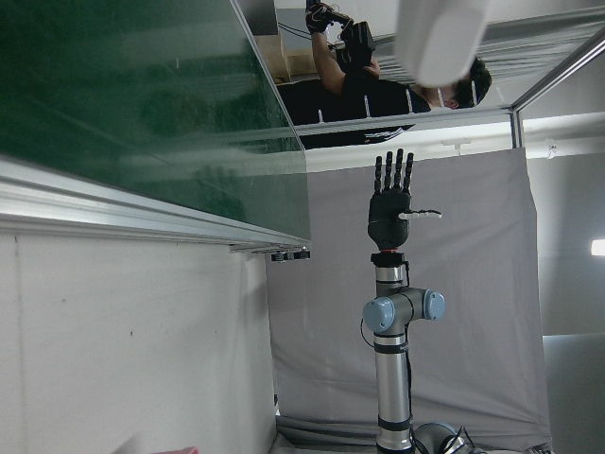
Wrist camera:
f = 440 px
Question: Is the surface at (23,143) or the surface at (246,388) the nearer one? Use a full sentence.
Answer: The nearer to the camera, of the surface at (23,143) and the surface at (246,388), is the surface at (23,143).

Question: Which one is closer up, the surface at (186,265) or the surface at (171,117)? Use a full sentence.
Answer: Measured from the camera, the closer of the surface at (186,265) and the surface at (171,117) is the surface at (171,117).

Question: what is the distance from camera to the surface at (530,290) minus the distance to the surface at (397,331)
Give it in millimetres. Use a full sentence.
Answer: The range offset of the surface at (530,290) beyond the surface at (397,331) is 431 millimetres.

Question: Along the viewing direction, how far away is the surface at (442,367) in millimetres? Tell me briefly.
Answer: The surface at (442,367) is at a depth of 1508 millimetres.

